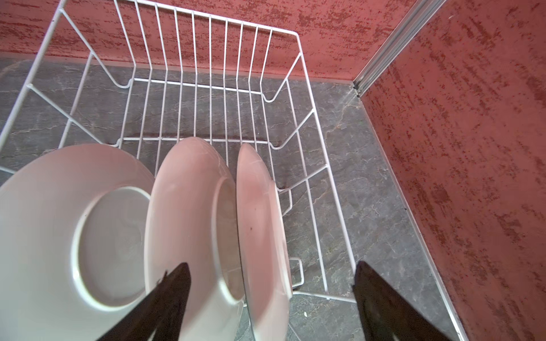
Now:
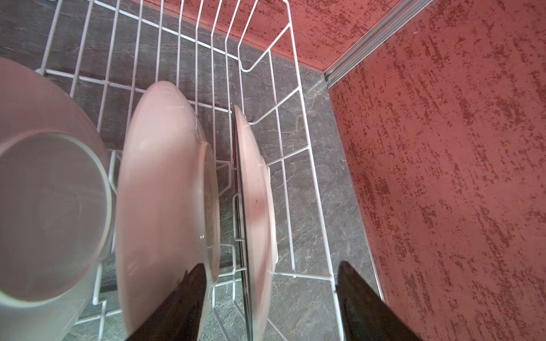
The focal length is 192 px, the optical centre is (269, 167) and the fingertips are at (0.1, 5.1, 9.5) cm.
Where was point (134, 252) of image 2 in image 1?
[159, 267]
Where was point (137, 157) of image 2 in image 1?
[161, 201]
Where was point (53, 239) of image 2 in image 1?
[124, 261]
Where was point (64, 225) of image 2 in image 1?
[131, 250]
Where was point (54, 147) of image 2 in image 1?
[124, 195]
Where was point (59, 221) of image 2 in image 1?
[128, 247]
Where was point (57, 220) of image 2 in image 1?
[127, 247]
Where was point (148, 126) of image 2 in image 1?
[171, 179]
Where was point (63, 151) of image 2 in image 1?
[129, 198]
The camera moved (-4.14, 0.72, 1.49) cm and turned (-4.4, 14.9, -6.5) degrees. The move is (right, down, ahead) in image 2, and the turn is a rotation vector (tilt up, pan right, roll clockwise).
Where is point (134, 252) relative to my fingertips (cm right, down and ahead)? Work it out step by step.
In image 1: (159, 267)
Lens distortion: small
With the camera's turn undone = (159, 267) rotated by (4.4, -14.9, 6.5) degrees = (73, 250)
Disparity in x = 73 - 134 = -61 px
Pixels from centre = 73 - 269 = -196 px
Depth = (focal length * move right - pixels from centre * move ahead) / disparity = (192 * (-4.14) - (-196) * 1.49) / (-61) = (-794.88 - (-292.04)) / (-61) = -502.84 / (-61) = 8.2 cm
Right of the camera: about -5.8 cm
Down from the camera: about 3.4 cm
From the fingertips = (right, down, depth) - fingertips = (-5.8, 3.4, 8.2) - (0.1, 5.1, 9.5) = (-5.9, -1.7, -1.3) cm
Is that point where the fingertips would close? no
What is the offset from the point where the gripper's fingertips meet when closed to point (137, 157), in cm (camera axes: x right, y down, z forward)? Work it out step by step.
In image 1: (161, 201)
Lens distortion: small
With the camera's turn undone = (161, 201) rotated by (4.4, -14.9, 6.5) degrees = (80, 173)
Disparity in x = 80 - 137 = -57 px
Pixels from centre = 80 - 269 = -189 px
Depth = (focal length * move right - pixels from centre * move ahead) / disparity = (192 * (-4.14) - (-189) * 1.49) / (-57) = (-794.88 - (-281.61)) / (-57) = -513.27 / (-57) = 9.0 cm
Right of the camera = (x - centre x) * depth / focal length = (137 - 269) * 9.0 / 192 = -6.2 cm
Down from the camera = (y - centre y) * depth / focal length = (157 - 167) * 9.0 / 192 = -0.5 cm
From the fingertips = (right, down, depth) - fingertips = (-6.2, -0.5, 9.0) - (0.1, 5.1, 9.5) = (-6.3, -5.6, -0.5) cm
Is that point where the fingertips would close? no
